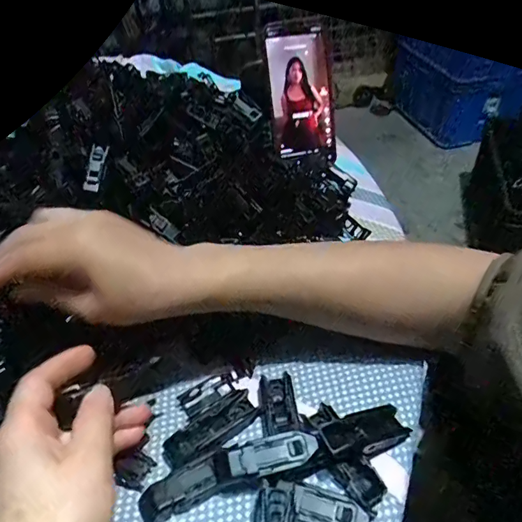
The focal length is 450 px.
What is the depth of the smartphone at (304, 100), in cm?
50.4
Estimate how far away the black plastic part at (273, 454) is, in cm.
27.0
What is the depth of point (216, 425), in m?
0.30
